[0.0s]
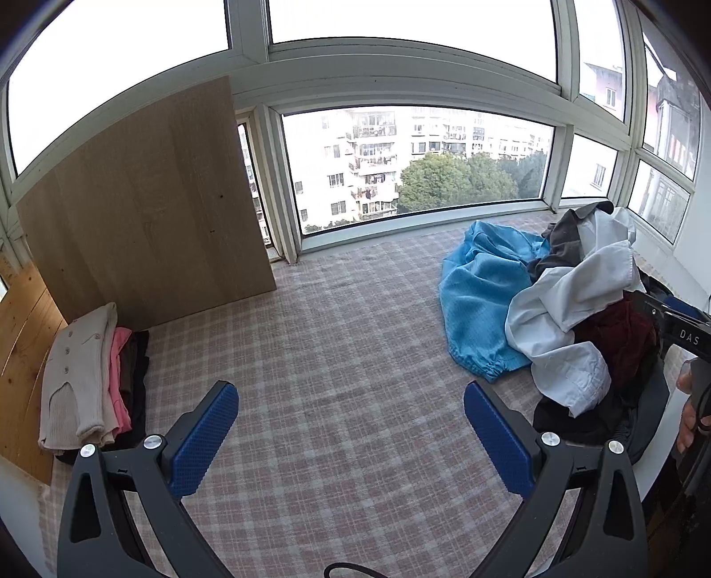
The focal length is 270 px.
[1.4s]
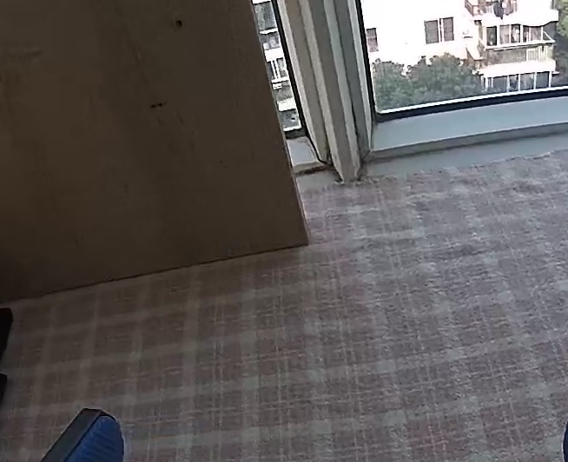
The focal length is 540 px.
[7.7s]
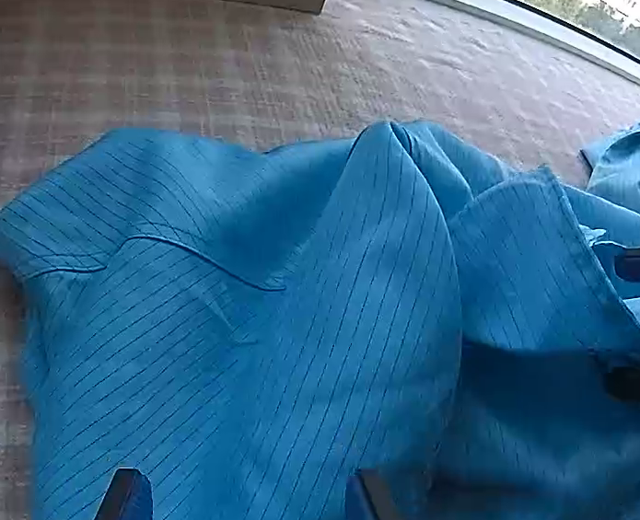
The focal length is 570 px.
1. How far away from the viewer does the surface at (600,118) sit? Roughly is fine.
58 cm
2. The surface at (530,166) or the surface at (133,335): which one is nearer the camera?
The surface at (133,335)
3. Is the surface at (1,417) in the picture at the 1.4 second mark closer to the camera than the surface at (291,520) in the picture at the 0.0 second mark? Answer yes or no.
No
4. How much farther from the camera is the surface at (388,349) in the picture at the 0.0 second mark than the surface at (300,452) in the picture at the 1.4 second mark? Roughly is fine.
8 cm
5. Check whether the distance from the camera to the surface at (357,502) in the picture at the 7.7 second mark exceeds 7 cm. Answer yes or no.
Yes
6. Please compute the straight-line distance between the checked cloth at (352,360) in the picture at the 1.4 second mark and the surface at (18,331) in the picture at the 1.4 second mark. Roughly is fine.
32 cm
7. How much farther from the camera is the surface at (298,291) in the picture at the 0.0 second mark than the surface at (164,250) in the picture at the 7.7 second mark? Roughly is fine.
32 cm
